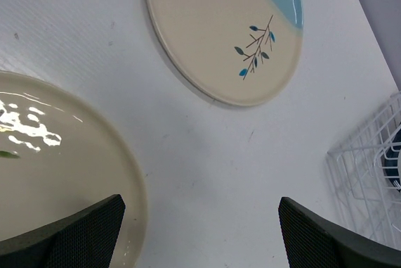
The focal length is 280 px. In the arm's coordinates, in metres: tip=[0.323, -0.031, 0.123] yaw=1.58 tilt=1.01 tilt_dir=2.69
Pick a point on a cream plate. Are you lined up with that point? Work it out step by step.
Cream plate: pixel (44, 180)
Spot straight below the gripper: (132, 186)
Gap right in the picture ≈ -0.067 m
Gap up in the picture ≈ 0.006 m
Picture right, in the arm's axes = (cos(yaw), sin(yaw)) = (cos(1.58), sin(1.58)) = (-0.009, 1.000)
Picture up, in the arm's axes = (-sin(yaw), cos(yaw)) = (-1.000, -0.009)
Move = gap right × picture right + gap up × picture up = -0.067 × (-0.009, 1.000) + 0.006 × (-1.000, -0.009) = (-0.005, -0.067) m
Target = tip + move = (0.323, -0.031) + (-0.005, -0.067) = (0.318, -0.098) m
Length of the move = √((-0.005)² + (-0.067)²) = 0.067 m
Lined up (within 0.02 m)? 0.067 ≥ 0.02, so no
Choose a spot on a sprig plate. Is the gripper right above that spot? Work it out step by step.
Sprig plate: pixel (218, 46)
Spot straight below the gripper: (132, 186)
Gap right in the picture ≈ 0.084 m
Gap up in the picture ≈ 0.138 m
Picture right, in the arm's axes = (cos(yaw), sin(yaw)) = (cos(1.58), sin(1.58)) = (-0.009, 1.000)
Picture up, in the arm's axes = (-sin(yaw), cos(yaw)) = (-1.000, -0.009)
Move = gap right × picture right + gap up × picture up = 0.084 × (-0.009, 1.000) + 0.138 × (-1.000, -0.009) = (-0.139, 0.083) m
Target = tip + move = (0.323, -0.031) + (-0.139, 0.083) = (0.184, 0.052) m
Length of the move = √((-0.139)² + 0.083²) = 0.162 m
Lined up (within 0.02 m)? 0.162 ≥ 0.02, so no
